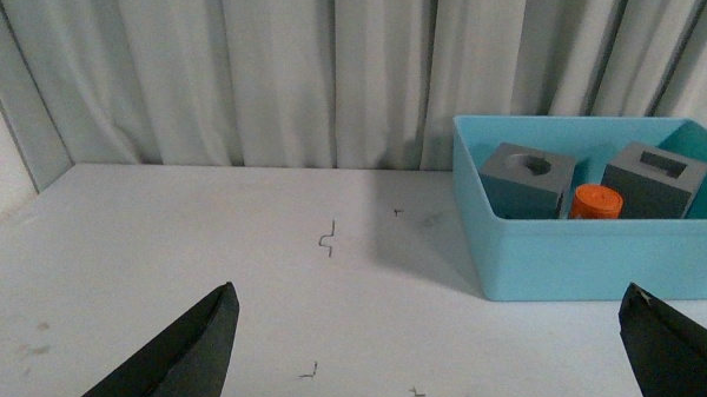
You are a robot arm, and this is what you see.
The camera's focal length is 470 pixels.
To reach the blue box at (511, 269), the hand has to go right.
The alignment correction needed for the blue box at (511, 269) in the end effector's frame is 11.5 cm to the right and 20.8 cm down.
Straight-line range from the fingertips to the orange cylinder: 42.1 cm.
